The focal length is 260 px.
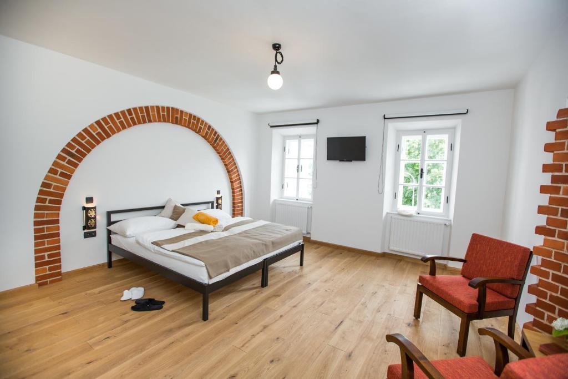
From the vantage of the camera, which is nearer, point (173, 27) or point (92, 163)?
point (173, 27)

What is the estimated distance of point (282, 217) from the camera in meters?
5.59

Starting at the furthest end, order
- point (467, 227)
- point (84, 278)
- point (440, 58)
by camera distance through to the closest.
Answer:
point (467, 227)
point (84, 278)
point (440, 58)

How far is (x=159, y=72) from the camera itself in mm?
3303

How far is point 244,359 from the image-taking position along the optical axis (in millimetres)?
1988

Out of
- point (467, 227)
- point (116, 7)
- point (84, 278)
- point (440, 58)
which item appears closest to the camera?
point (116, 7)

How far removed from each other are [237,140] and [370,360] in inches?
169

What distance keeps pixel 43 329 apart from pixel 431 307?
375 cm

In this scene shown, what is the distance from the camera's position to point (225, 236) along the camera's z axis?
134 inches

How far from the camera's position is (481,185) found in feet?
12.0

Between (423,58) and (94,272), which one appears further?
(94,272)

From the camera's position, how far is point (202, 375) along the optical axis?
182 cm

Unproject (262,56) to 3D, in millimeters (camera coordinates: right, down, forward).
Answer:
(-221, -1375, 2684)

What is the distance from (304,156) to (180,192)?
8.48 ft

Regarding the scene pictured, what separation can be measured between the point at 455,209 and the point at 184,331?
3876 mm

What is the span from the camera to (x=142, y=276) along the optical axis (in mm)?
3326

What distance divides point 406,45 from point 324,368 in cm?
278

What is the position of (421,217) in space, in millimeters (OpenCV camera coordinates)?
(2266, 465, 4254)

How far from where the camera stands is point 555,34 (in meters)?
2.07

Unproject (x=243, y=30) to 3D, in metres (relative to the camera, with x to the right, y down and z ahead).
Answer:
(-0.34, -1.34, 2.19)

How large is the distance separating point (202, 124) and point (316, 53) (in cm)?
262

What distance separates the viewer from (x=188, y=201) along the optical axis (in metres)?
4.52

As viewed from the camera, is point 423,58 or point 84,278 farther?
point 84,278
